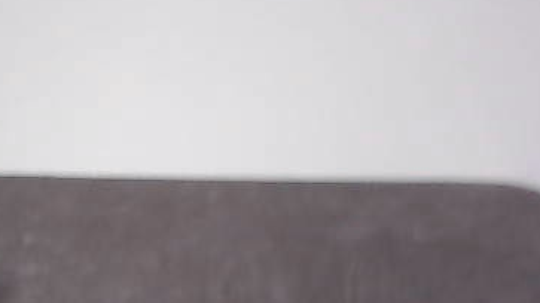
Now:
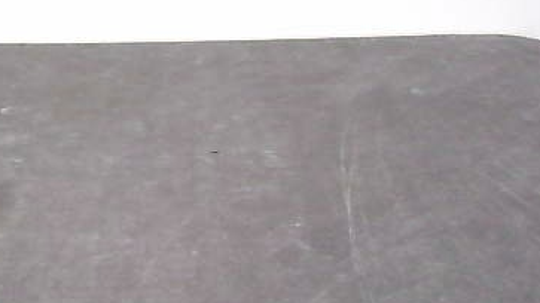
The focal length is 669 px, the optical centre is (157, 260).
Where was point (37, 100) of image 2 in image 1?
[59, 232]
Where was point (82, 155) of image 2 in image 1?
[99, 287]
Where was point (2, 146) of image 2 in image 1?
[24, 276]
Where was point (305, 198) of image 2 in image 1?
out of view
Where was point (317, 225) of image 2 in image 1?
out of view
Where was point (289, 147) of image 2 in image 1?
[296, 287]
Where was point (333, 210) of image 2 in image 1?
out of view
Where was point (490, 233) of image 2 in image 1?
out of view
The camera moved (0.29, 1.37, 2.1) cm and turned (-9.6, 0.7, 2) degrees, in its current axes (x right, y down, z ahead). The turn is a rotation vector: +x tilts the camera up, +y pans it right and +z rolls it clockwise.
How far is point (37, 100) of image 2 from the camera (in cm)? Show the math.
Same point in image 1: (59, 232)
Lens distortion: small
Without the rotation = (59, 232) rotated by (9.6, -0.7, -2) degrees = (46, 121)
Shift in y = 121 - 100 = 21 px
Pixels from centre = 121 - 260 = -139 px
Depth = (focal length * move down - pixels from centre * move ahead) / shift = (669 * 1.37 - (-139) * 2.1) / 21 = (916.53 - (-291.9)) / 21 = 1208.43 / 21 = 57.5 cm
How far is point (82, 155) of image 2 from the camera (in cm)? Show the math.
Same point in image 1: (99, 287)
Lens distortion: small
Without the rotation = (99, 287) rotated by (9.6, -0.7, -2) degrees = (89, 177)
Shift in y = 177 - 155 = 22 px
Pixels from centre = 177 - 260 = -83 px
Depth = (focal length * move down - pixels from centre * move ahead) / shift = (669 * 1.37 - (-83) * 2.1) / 22 = (916.53 - (-174.3)) / 22 = 1090.83 / 22 = 49.6 cm
